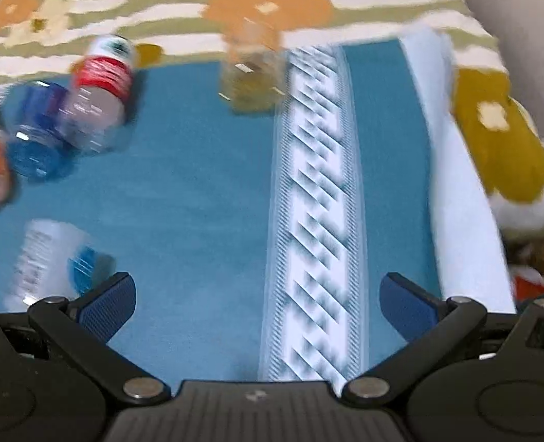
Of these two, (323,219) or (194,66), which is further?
(194,66)

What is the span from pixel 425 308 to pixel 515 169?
1.540 ft

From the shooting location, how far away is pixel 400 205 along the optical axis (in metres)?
0.300

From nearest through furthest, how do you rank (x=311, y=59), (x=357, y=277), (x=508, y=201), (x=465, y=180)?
(x=465, y=180), (x=357, y=277), (x=311, y=59), (x=508, y=201)

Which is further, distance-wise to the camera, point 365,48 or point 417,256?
point 365,48

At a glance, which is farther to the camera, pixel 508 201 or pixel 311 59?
pixel 508 201

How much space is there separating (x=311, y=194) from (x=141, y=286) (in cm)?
15.7

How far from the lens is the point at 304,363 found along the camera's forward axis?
252 mm

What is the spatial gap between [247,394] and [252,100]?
0.321m

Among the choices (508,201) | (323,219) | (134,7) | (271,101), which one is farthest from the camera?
(134,7)

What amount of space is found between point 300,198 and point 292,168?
0.030m

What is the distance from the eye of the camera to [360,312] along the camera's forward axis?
26.4cm

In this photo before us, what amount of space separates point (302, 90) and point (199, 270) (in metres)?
0.207

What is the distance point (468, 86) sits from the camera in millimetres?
494

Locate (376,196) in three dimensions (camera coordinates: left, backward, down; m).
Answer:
(-0.086, -0.307, -0.019)

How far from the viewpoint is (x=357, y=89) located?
0.367m

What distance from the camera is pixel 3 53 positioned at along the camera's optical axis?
804mm

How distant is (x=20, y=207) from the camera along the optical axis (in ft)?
1.094

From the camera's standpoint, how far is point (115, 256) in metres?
0.302

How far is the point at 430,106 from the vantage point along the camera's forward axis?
13.17 inches

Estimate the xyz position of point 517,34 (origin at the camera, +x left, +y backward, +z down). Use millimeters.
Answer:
(-603, -706, -431)

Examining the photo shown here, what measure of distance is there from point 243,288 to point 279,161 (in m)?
0.118

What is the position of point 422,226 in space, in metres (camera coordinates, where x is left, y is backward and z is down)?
(-0.119, -0.288, 0.006)
